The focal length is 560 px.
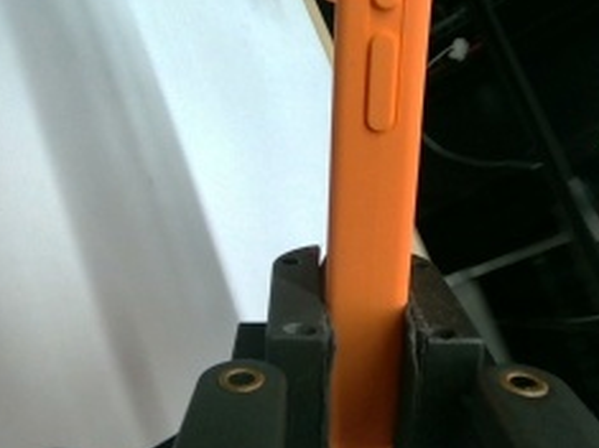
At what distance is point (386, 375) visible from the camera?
3.23 inches

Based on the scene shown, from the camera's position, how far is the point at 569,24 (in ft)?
4.580

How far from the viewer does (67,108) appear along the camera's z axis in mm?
191

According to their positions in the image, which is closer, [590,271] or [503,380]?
[503,380]

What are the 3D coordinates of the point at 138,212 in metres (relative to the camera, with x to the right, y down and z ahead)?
(-0.057, -0.004, 0.198)

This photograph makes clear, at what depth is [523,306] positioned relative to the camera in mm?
1680

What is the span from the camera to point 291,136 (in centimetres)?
33.0

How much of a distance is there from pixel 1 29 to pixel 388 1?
0.513ft

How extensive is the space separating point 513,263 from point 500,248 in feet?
0.315

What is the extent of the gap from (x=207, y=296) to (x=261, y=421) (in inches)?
6.04

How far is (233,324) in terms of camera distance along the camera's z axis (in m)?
0.216

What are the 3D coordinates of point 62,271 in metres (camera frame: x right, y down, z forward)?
(-0.070, 0.014, 0.161)

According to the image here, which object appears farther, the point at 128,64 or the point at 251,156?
the point at 251,156

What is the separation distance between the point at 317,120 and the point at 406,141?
0.985 feet

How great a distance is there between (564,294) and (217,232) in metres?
1.622

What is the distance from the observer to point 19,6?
19.1 cm

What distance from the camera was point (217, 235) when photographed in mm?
231

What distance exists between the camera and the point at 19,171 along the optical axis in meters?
0.164

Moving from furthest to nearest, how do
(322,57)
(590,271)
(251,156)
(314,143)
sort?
(590,271)
(322,57)
(314,143)
(251,156)

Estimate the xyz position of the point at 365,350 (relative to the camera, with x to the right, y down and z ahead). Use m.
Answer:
(0.010, 0.019, 0.081)

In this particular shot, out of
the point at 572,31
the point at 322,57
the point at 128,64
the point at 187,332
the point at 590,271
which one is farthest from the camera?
the point at 572,31

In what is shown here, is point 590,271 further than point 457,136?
No
